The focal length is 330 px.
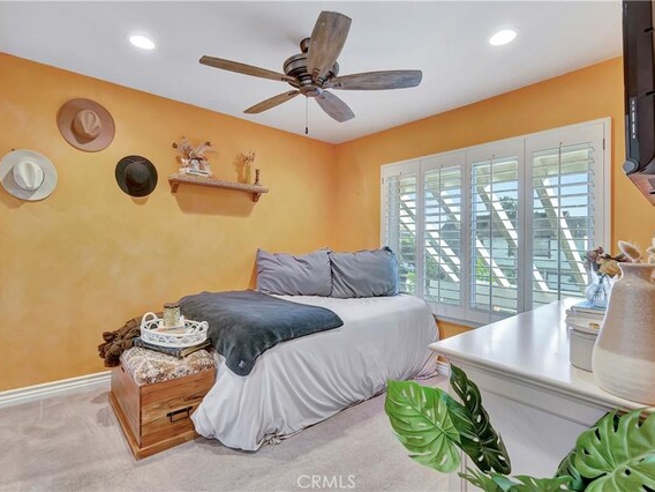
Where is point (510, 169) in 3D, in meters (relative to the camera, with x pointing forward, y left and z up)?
(2.83, -1.52, 0.64)

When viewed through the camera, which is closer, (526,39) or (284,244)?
(526,39)

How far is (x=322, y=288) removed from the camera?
3.35 meters

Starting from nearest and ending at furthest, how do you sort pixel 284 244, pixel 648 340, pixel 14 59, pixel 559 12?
pixel 648 340, pixel 559 12, pixel 14 59, pixel 284 244

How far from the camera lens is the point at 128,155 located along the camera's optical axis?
9.29 ft

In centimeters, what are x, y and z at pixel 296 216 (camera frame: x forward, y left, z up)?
(409, 38, 36)

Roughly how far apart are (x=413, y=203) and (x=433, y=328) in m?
1.28

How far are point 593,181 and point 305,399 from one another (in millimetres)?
2499

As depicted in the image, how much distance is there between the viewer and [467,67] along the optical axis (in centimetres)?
249

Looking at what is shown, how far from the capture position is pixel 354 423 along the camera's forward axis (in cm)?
227

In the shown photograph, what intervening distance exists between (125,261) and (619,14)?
3768mm

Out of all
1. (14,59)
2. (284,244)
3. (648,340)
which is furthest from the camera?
(284,244)

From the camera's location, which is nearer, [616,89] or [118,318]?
[616,89]

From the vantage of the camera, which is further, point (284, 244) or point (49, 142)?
point (284, 244)

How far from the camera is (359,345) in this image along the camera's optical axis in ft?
8.30

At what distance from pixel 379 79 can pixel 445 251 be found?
71.8 inches

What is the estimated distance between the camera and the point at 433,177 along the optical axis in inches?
132

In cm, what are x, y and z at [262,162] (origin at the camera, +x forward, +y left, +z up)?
(375, 74, 94)

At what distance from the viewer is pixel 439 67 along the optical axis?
2.49 metres

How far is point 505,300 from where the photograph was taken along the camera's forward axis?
9.28ft

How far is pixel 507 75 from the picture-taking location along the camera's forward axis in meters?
2.61

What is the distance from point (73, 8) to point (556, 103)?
331 centimetres

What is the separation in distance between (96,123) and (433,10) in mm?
2562
